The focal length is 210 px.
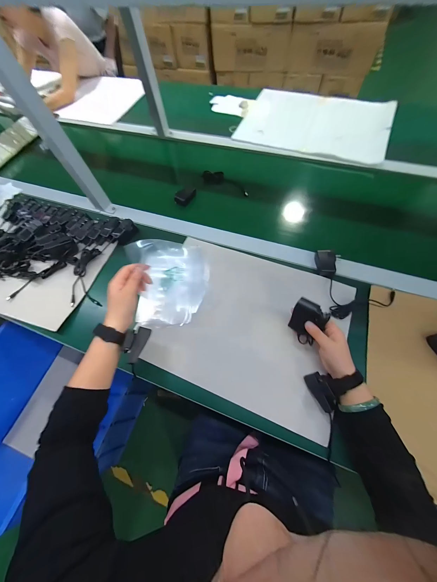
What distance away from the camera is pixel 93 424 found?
1.197 feet

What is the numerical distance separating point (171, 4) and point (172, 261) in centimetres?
224.8

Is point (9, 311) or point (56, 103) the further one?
point (56, 103)

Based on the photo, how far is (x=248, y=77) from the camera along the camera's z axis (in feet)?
5.939

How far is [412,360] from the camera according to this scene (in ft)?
1.494

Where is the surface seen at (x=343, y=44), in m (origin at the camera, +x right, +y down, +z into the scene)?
(0.879, -1.727, 1.458)

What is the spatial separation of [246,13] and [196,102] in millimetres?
1214

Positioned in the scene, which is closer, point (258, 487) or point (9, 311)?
point (258, 487)

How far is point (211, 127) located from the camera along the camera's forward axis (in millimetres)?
1093

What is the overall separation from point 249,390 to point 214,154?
1168 millimetres

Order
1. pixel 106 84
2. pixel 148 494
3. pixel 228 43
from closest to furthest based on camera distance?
1. pixel 148 494
2. pixel 106 84
3. pixel 228 43

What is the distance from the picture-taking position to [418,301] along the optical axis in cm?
48.8

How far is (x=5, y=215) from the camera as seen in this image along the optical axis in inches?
26.93

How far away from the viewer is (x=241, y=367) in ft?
1.495

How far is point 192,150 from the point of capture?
44.28 inches

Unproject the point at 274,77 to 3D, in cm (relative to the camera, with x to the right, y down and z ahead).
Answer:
(48.1, -183.0, 178.4)

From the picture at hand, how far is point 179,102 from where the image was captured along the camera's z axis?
1.047 meters

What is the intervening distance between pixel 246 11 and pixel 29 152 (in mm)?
1844

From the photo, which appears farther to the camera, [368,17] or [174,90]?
[368,17]

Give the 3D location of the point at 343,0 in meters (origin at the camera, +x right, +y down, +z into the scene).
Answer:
(0.786, -1.828, 1.308)

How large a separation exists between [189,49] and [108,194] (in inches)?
79.61

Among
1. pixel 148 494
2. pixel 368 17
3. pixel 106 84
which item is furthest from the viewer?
pixel 368 17

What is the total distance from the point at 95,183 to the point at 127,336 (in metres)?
0.525
